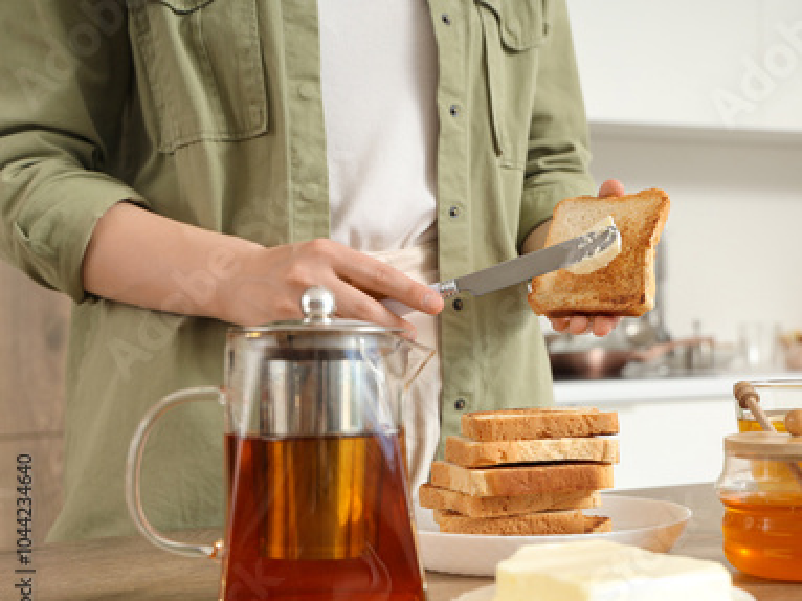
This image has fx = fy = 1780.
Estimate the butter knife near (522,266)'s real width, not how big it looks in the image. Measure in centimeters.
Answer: around 1.7cm
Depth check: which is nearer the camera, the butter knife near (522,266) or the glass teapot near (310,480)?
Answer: the glass teapot
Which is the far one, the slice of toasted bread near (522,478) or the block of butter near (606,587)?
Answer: the slice of toasted bread
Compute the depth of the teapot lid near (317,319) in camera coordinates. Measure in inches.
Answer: around 36.6in
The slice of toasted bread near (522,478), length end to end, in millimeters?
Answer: around 112mm
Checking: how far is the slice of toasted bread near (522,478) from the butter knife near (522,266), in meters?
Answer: around 0.256m
